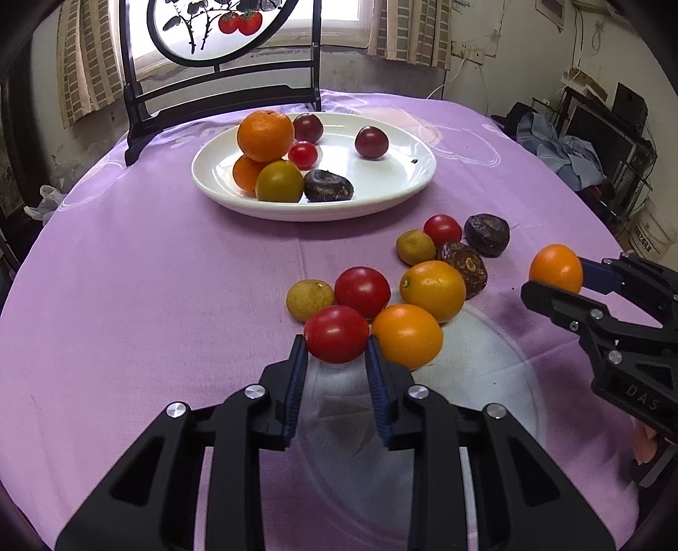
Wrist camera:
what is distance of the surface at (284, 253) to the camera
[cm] 18.7 cm
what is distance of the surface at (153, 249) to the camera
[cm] 18.4 cm
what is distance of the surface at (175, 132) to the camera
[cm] 36.9 cm
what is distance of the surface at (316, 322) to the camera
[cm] 11.2 cm
